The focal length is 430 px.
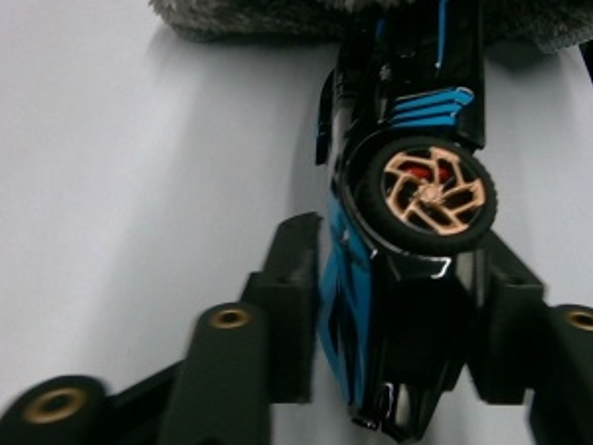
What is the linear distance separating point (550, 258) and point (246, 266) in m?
0.096

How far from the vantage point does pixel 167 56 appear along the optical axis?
0.184 meters

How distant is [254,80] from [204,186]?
0.177ft

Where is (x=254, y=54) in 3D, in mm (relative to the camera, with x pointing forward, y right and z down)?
(183, -18, -71)

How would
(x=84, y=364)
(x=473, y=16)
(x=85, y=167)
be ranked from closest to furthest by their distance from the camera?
(x=473, y=16) → (x=84, y=364) → (x=85, y=167)

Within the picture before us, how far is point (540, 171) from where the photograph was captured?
0.481ft

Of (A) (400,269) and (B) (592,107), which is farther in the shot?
(B) (592,107)

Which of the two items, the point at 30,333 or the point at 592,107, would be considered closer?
the point at 30,333

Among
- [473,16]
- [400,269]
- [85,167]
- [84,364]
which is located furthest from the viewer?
[85,167]

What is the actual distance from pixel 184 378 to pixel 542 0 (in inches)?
7.17

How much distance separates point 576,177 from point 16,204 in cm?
19.2

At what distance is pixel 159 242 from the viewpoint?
13.9cm

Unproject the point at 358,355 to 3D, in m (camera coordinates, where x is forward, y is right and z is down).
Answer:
(0.074, 0.011, 0.023)

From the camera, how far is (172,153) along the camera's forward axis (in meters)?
0.157

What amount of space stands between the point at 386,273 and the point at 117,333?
90mm

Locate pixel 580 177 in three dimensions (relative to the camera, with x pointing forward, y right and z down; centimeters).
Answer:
(14.4, 10.2, -1.6)

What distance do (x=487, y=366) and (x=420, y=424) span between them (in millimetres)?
17

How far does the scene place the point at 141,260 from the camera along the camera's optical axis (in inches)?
5.38

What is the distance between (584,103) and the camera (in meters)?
0.162

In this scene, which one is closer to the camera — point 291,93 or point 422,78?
point 422,78

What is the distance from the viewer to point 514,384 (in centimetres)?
7.0

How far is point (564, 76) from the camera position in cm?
17.1

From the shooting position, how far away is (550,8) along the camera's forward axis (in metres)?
0.155
